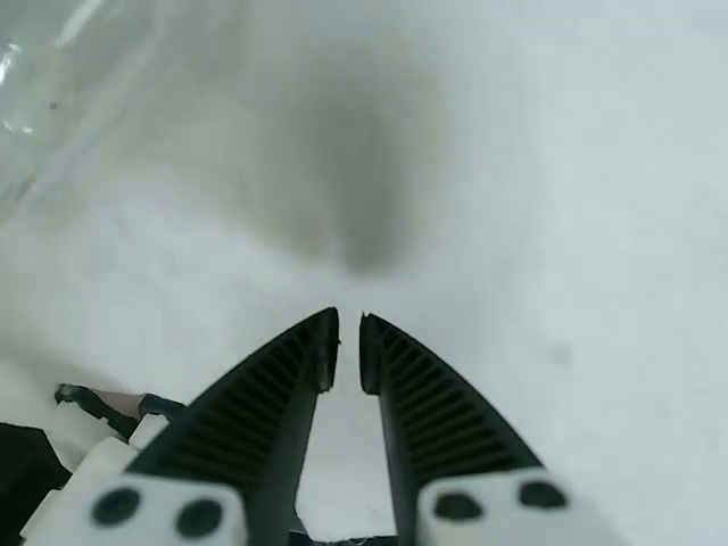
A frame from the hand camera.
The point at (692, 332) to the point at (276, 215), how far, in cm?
10.3

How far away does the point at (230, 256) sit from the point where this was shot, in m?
0.148

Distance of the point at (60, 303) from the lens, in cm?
19.1

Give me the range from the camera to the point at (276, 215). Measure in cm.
13.3

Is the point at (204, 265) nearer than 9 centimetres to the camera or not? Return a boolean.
False

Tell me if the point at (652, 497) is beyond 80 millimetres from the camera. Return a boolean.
True

